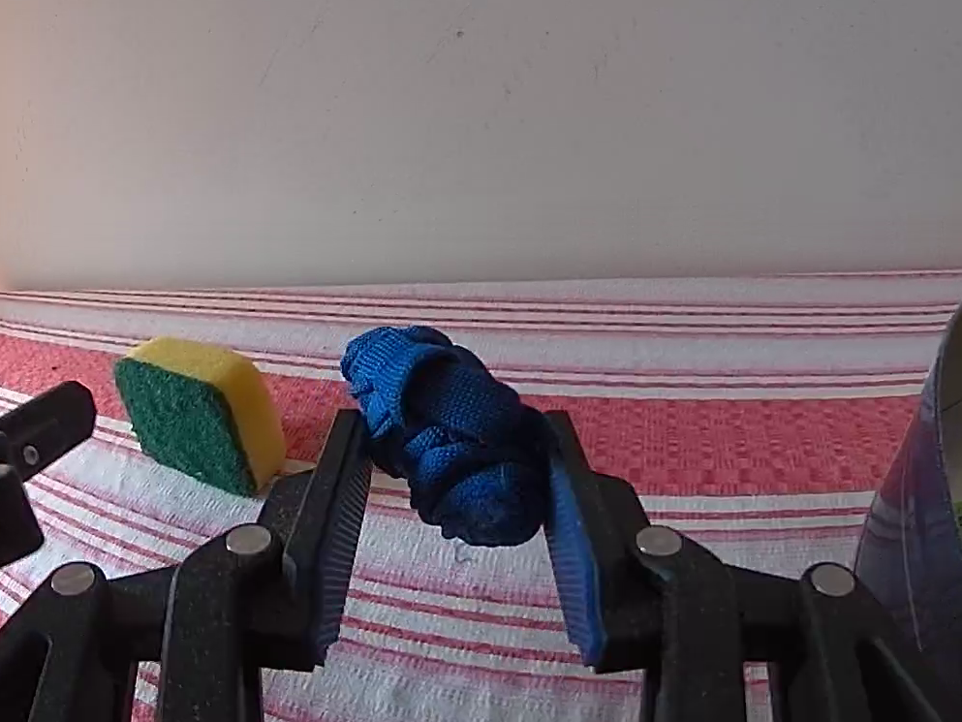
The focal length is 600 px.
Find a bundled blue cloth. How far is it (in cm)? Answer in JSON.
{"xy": [470, 452], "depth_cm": 10.2}
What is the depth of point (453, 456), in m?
0.101
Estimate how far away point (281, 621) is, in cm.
6.4
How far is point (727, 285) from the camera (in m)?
0.274
